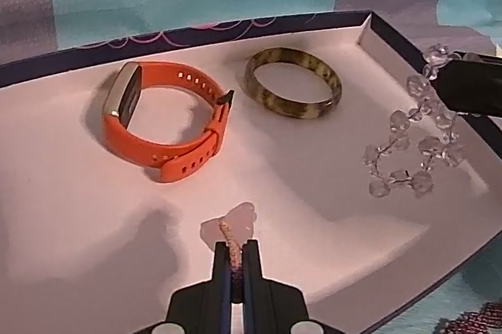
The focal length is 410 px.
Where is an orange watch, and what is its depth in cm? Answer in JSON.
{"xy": [176, 160], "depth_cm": 17.9}
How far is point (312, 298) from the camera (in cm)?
16.0
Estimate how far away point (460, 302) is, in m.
0.167
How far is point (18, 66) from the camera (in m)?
0.194
